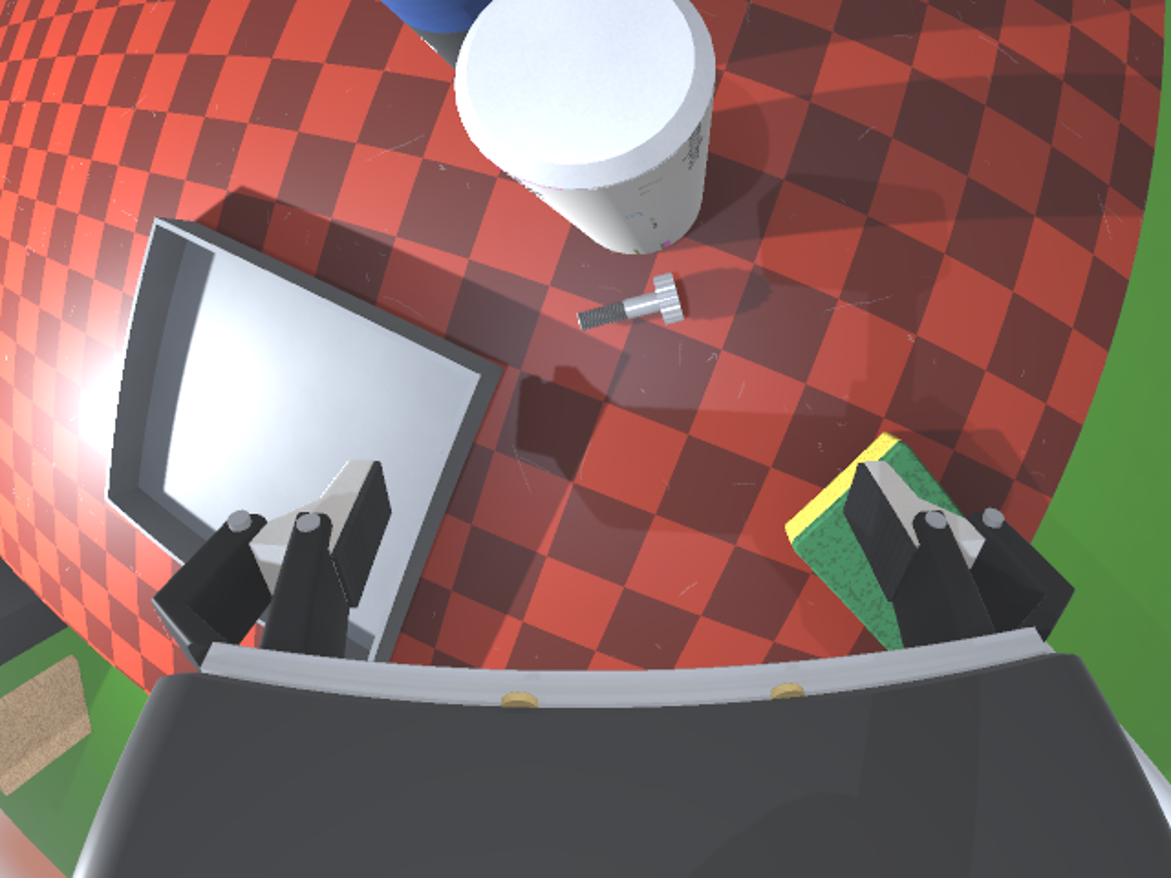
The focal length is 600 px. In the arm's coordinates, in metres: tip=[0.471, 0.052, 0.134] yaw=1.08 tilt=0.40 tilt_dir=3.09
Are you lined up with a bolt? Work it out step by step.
Bolt: pixel (639, 306)
Where the gripper would land: (656, 403)
Offset right in the picture ≈ -0.006 m
Offset up in the picture ≈ 0.040 m
Picture right, in the arm's axes = (cos(yaw), sin(yaw)) = (cos(1.08), sin(1.08)) = (0.471, 0.882)
Picture up, in the arm's axes = (-sin(yaw), cos(yaw)) = (-0.882, 0.471)
Move = offset right × picture right + offset up × picture up = -0.006 × (0.471, 0.882) + 0.040 × (-0.882, 0.471) = (-0.038, 0.014) m
Target = tip + move = (0.471, 0.052) + (-0.038, 0.014) = (0.433, 0.066) m
Length of the move = √((-0.038)² + 0.014²) = 0.040 m
Lined up (within 0.02 m)? 0.040 ≥ 0.02, so no
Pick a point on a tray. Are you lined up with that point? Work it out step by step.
Tray: pixel (284, 410)
Where the gripper would land: (656, 403)
Offset right in the picture ≈ -0.181 m
Offset up in the picture ≈ -0.007 m
Picture right, in the arm's axes = (cos(yaw), sin(yaw)) = (cos(1.08), sin(1.08)) = (0.471, 0.882)
Picture up, in the arm's axes = (-sin(yaw), cos(yaw)) = (-0.882, 0.471)
Move = offset right × picture right + offset up × picture up = -0.181 × (0.471, 0.882) + (-0.007) × (-0.882, 0.471) = (-0.079, -0.163) m
Target = tip + move = (0.471, 0.052) + (-0.079, -0.163) = (0.392, -0.111) m
Length of the move = √((-0.079)² + (-0.163)²) = 0.181 m
Lined up (within 0.02 m)? 0.181 ≥ 0.02, so no
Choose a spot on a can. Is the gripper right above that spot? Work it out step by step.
Can: pixel (595, 110)
Where the gripper would land: (656, 403)
Offset right in the picture ≈ -0.005 m
Offset up in the picture ≈ 0.075 m
Picture right, in the arm's axes = (cos(yaw), sin(yaw)) = (cos(1.08), sin(1.08)) = (0.471, 0.882)
Picture up, in the arm's axes = (-sin(yaw), cos(yaw)) = (-0.882, 0.471)
Move = offset right × picture right + offset up × picture up = -0.005 × (0.471, 0.882) + 0.075 × (-0.882, 0.471) = (-0.069, 0.031) m
Target = tip + move = (0.471, 0.052) + (-0.069, 0.031) = (0.402, 0.083) m
Length of the move = √((-0.069)² + 0.031²) = 0.076 m
Lined up (within 0.02 m)? 0.076 ≥ 0.02, so no
